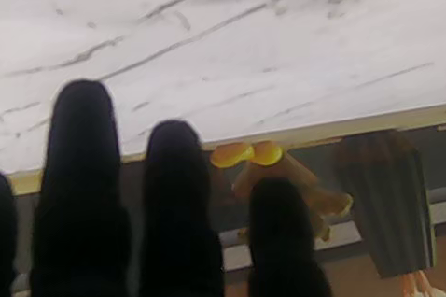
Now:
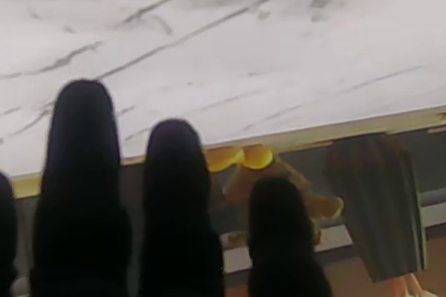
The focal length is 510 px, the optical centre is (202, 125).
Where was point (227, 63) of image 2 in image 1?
[242, 58]
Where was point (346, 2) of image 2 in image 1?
out of view
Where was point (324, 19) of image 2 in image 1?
[339, 15]
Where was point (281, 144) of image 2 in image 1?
[291, 140]
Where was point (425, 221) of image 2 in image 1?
[434, 218]
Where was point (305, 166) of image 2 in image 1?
[314, 163]
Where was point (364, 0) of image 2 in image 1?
out of view
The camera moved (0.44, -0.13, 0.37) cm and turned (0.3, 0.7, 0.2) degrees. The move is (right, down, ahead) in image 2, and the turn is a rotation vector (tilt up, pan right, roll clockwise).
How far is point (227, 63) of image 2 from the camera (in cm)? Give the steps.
Match in image 1: (242, 58)
Lens distortion: small
Corrected for the turn = (242, 58) rotated by (-0.3, -0.7, -0.2) degrees = (235, 61)
Disparity in x = 235 - 227 = 8 px, too small to triangulate
Depth ~ 22.2 cm
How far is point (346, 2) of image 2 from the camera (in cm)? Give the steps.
Match in image 1: out of view, so can't triangulate
Depth ~ 18.5 cm
